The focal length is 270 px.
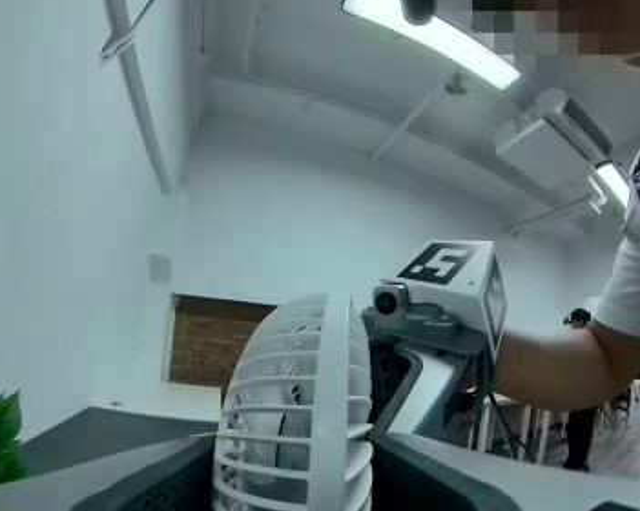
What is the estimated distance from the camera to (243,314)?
217.0 centimetres

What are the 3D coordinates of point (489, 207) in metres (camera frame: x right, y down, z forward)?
(2.237, -0.690, 3.457)

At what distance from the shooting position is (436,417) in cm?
12.4

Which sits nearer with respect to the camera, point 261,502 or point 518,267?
point 261,502

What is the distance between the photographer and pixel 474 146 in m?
2.772

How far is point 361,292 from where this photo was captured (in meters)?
2.443

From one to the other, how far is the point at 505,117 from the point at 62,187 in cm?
322.6

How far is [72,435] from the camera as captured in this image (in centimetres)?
56.0

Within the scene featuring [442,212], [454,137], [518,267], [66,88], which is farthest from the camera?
[518,267]

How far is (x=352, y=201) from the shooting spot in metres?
2.660

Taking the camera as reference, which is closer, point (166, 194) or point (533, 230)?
point (166, 194)

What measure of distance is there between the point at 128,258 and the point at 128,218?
22.6 cm

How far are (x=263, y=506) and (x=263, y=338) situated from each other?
0.055m

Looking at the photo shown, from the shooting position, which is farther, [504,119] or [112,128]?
[504,119]

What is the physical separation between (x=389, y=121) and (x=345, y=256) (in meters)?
1.311

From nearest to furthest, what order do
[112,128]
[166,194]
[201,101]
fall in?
[112,128], [166,194], [201,101]

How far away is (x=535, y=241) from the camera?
3743 millimetres

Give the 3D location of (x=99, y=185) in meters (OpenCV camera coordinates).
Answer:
(-0.866, -0.316, 0.913)

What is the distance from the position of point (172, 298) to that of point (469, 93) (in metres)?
2.998

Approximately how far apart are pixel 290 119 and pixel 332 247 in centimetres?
126.7

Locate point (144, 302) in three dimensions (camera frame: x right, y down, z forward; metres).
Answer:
(-1.236, 0.299, 1.705)

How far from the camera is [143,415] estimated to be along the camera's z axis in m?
0.918

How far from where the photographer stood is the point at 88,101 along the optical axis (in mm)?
711
